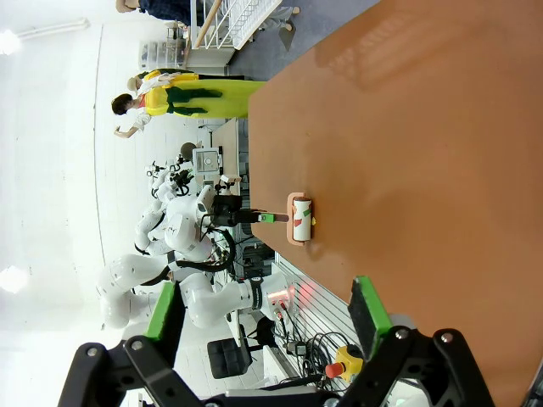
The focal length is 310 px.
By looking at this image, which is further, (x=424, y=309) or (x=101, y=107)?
(x=101, y=107)

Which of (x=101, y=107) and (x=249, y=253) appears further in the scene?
(x=101, y=107)

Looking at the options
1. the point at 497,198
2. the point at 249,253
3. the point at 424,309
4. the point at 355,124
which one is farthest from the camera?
the point at 249,253

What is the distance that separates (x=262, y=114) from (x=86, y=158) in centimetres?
357.4

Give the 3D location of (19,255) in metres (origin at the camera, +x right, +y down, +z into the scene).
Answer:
(-3.774, 0.689, 3.432)

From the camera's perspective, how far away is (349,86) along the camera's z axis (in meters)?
0.597

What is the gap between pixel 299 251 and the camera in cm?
92.5

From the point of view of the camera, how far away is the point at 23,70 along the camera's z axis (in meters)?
3.123

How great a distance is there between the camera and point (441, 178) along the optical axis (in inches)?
15.51

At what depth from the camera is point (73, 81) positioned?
3465mm

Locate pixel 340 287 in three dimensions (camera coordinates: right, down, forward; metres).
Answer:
(0.162, 0.185, 0.697)

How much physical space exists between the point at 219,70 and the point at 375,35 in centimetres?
421.2

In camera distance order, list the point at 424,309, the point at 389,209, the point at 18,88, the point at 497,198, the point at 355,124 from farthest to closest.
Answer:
the point at 18,88
the point at 355,124
the point at 389,209
the point at 424,309
the point at 497,198

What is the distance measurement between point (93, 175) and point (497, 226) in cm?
443.2

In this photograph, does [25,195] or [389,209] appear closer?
[389,209]

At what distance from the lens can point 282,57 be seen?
9.334ft

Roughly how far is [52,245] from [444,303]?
4728 millimetres

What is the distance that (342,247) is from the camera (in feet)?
2.250

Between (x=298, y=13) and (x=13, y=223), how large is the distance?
4598mm

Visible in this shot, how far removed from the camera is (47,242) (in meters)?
3.598

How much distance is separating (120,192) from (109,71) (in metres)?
1.762

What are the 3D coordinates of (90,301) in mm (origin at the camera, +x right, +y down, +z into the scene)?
(-2714, 1374, 3892)

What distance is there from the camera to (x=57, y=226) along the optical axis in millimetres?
3629
